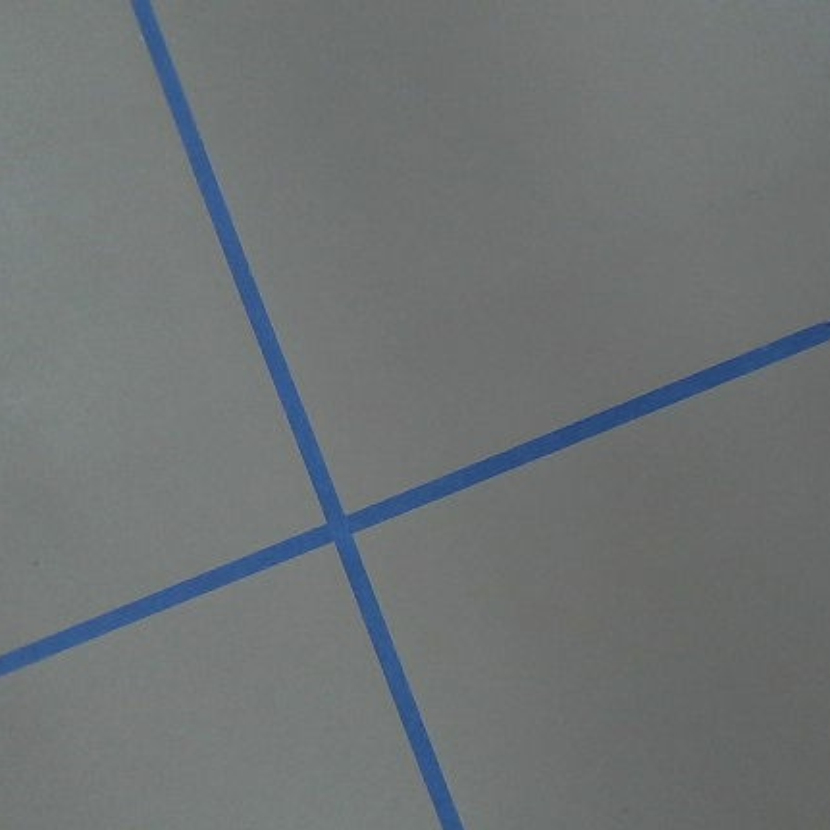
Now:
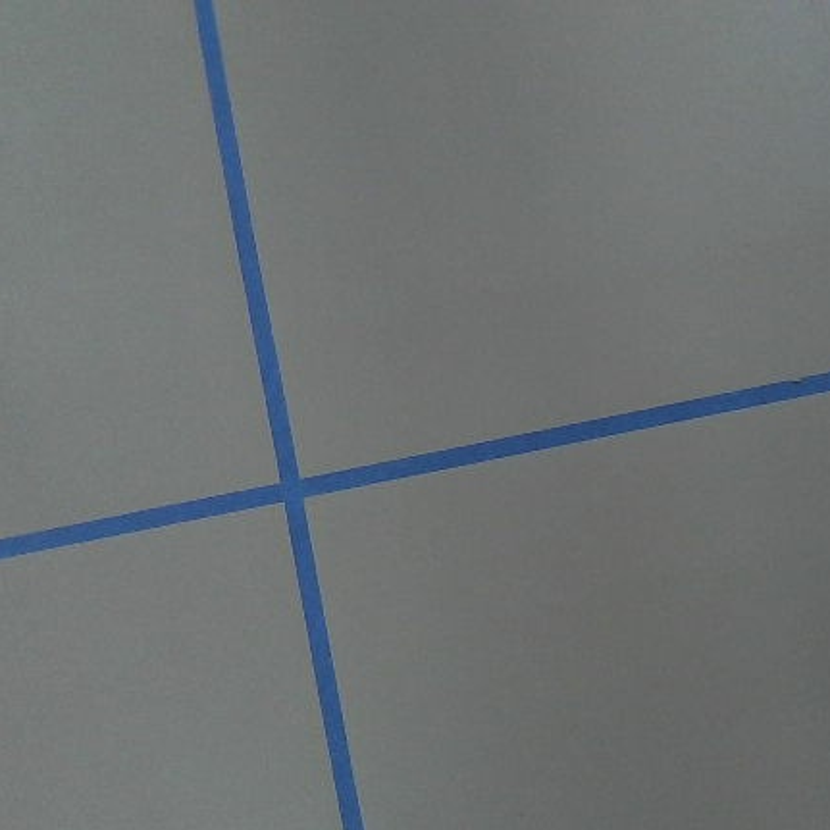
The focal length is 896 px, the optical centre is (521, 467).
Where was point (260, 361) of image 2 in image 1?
[286, 406]
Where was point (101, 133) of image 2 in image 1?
[91, 214]
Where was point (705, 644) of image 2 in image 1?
[783, 608]
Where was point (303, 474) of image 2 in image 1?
[347, 511]
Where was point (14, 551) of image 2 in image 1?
[87, 636]
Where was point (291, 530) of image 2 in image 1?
[346, 568]
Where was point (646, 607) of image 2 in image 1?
[715, 582]
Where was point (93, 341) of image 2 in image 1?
[123, 419]
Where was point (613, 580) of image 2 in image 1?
[676, 560]
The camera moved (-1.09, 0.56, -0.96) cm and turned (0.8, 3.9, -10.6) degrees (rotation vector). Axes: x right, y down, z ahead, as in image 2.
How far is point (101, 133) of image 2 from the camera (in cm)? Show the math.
Same point in image 1: (91, 214)
Lens distortion: small
Corrected for the turn = (91, 214) rotated by (-0.8, -3.9, 10.6) degrees = (71, 136)
Parallax in x = 71 − 101 = -30 px
Pixels from centre = 71 − 521 = -450 px
Depth = (focal length × move right − pixels from centre × move ahead) / parallax = (896 × (-1.09) − (-450) × (-0.96)) / (-30) = (-976.64 − 432) / (-30) = -1408.64 / (-30) = 47.0 cm
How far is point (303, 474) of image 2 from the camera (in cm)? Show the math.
Same point in image 1: (347, 511)
Lens distortion: small
Corrected for the turn = (347, 511) rotated by (-0.8, -3.9, 10.6) degrees = (277, 485)
Parallax in x = 277 − 303 = -26 px
Pixels from centre = 277 − 521 = -244 px
Depth = (focal length × move right − pixels from centre × move ahead) / parallax = (896 × (-1.09) − (-244) × (-0.96)) / (-26) = (-976.64 − 234.24) / (-26) = -1210.88 / (-26) = 46.6 cm
